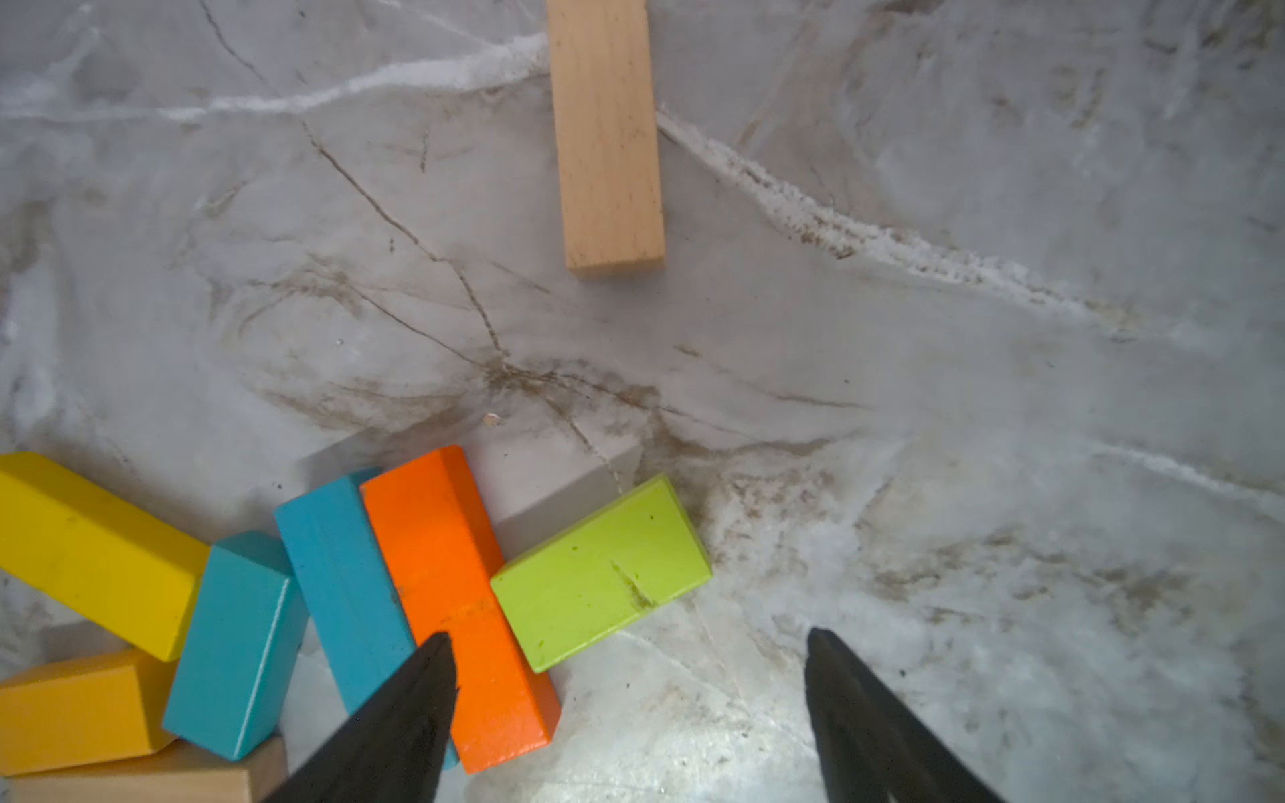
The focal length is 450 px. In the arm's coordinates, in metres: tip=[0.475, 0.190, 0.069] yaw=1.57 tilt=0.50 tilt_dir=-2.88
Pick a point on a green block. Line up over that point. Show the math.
Green block: at (626, 561)
Going straight down, the gripper lands at: (652, 590)
Offset right in the image ≈ -0.008 m
Offset up in the image ≈ 0.007 m
Image right, in the arm's axes = (cos(yaw), sin(yaw)) = (cos(1.57), sin(1.57)) = (0.001, 1.000)
Image up, in the arm's axes = (-sin(yaw), cos(yaw)) = (-1.000, 0.001)
Move = offset right * image right + offset up * image up = -0.008 * (0.001, 1.000) + 0.007 * (-1.000, 0.001) = (-0.007, -0.008) m
New position = tip + move = (0.475, 0.190) + (-0.007, -0.008) = (0.468, 0.182) m
Length of the move = sqrt((-0.007)^2 + (-0.008)^2) = 0.011 m
Lined up before moving (within 0.02 m)? 0.011 < 0.02, so yes
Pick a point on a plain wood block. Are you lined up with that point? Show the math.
Plain wood block: at (600, 48)
Going straight down, the gripper lands at: (652, 590)
Offset right in the image ≈ -0.016 m
Offset up in the image ≈ 0.145 m
Image right, in the arm's axes = (cos(yaw), sin(yaw)) = (cos(1.57), sin(1.57)) = (0.001, 1.000)
Image up, in the arm's axes = (-sin(yaw), cos(yaw)) = (-1.000, 0.001)
Move = offset right * image right + offset up * image up = -0.016 * (0.001, 1.000) + 0.145 * (-1.000, 0.001) = (-0.145, -0.016) m
New position = tip + move = (0.475, 0.190) + (-0.145, -0.016) = (0.330, 0.174) m
Length of the move = sqrt((-0.145)^2 + (-0.016)^2) = 0.146 m
Lined up (within 0.02 m)? 0.146 >= 0.02, so no
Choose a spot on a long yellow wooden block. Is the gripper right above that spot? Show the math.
Long yellow wooden block: at (144, 561)
Going straight down, the gripper lands at: (652, 590)
Offset right in the image ≈ -0.165 m
Offset up in the image ≈ 0.001 m
Image right, in the arm's axes = (cos(yaw), sin(yaw)) = (cos(1.57), sin(1.57)) = (0.001, 1.000)
Image up, in the arm's axes = (-sin(yaw), cos(yaw)) = (-1.000, 0.001)
Move = offset right * image right + offset up * image up = -0.165 * (0.001, 1.000) + 0.001 * (-1.000, 0.001) = (-0.001, -0.165) m
New position = tip + move = (0.475, 0.190) + (-0.001, -0.165) = (0.474, 0.025) m
Length of the move = sqrt((-0.001)^2 + (-0.165)^2) = 0.165 m
Lined up (within 0.02 m)? 0.165 >= 0.02, so no
